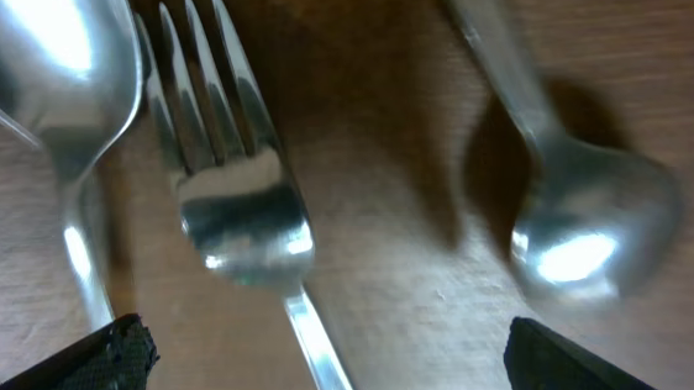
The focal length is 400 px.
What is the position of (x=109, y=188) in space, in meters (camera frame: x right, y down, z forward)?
(-0.060, -0.002, 0.097)

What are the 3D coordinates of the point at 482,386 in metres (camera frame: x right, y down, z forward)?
(0.044, 0.063, 0.134)

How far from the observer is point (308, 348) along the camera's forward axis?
12.2 cm

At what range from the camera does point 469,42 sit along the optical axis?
0.296 ft

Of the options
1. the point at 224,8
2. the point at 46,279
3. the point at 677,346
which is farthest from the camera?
the point at 677,346

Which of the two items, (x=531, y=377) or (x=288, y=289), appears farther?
(x=288, y=289)

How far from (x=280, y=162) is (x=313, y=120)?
13 mm

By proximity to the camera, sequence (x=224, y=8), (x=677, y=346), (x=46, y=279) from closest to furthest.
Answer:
(x=224, y=8) → (x=46, y=279) → (x=677, y=346)

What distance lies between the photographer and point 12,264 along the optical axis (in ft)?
0.339

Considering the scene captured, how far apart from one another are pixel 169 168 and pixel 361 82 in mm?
49

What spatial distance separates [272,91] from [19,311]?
0.322 ft

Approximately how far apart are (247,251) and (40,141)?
0.055 meters

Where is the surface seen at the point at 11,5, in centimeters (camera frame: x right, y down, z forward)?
(-6.7, -3.8, 7.5)

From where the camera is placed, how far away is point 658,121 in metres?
0.101

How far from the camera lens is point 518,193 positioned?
0.350 ft

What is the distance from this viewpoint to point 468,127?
0.322 ft

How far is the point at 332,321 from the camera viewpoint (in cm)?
11.9

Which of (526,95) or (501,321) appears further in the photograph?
(501,321)

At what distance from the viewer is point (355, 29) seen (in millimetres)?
87

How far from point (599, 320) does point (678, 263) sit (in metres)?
0.027

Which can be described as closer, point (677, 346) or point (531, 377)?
point (531, 377)

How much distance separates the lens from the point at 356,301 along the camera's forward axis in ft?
0.382
